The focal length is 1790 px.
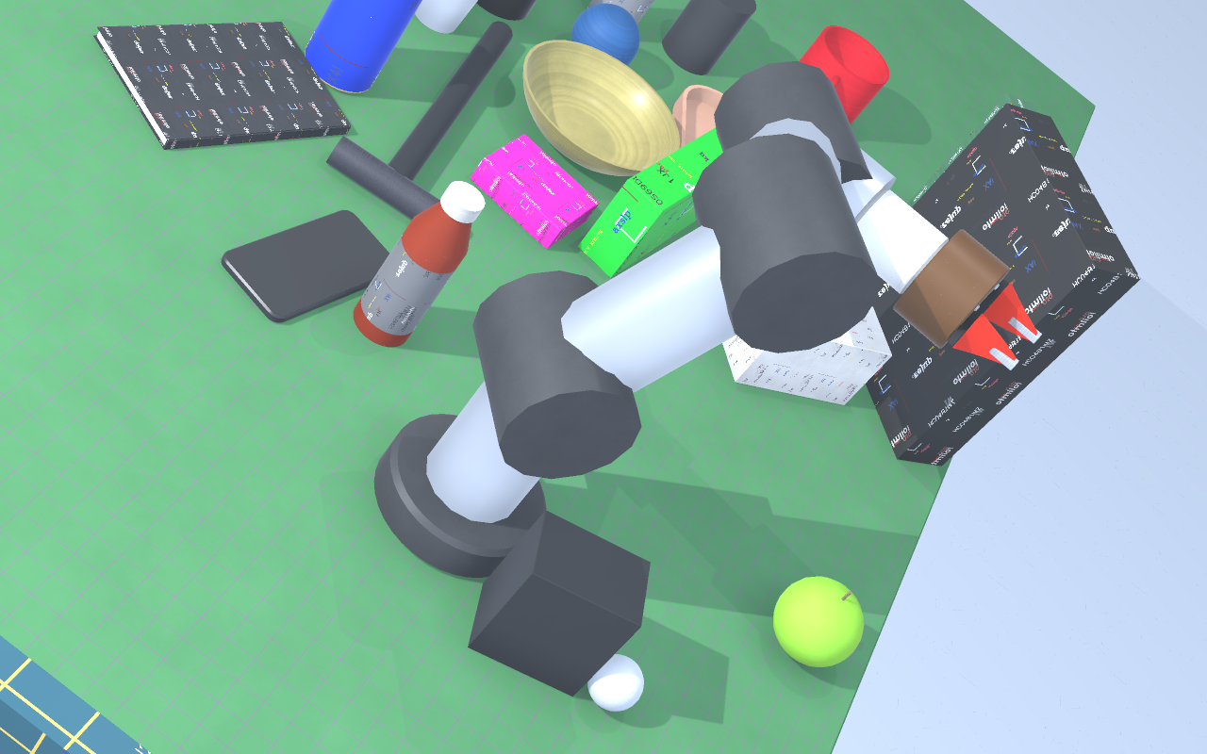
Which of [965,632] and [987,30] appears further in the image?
[965,632]

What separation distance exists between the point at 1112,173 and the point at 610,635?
342.3cm

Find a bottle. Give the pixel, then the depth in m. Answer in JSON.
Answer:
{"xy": [419, 267], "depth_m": 1.330}

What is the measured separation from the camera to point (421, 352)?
140.4 cm

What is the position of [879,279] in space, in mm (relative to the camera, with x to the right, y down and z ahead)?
(262, -93, 1700)

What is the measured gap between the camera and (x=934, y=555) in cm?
300.2

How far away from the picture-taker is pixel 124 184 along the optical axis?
1352 millimetres

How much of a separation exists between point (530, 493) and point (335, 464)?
0.474 feet

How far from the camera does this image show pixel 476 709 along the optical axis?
3.968ft

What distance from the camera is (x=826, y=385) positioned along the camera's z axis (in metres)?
1.625

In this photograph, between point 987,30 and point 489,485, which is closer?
point 489,485

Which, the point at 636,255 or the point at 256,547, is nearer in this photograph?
the point at 256,547

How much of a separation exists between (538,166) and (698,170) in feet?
0.471

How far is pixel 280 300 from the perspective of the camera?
1348 mm

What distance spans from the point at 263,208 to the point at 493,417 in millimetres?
340

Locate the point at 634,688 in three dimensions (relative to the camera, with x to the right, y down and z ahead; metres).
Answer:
(0.021, 0.217, 1.247)

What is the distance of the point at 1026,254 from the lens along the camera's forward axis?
1.544 metres

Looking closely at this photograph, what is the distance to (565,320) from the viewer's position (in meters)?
1.183
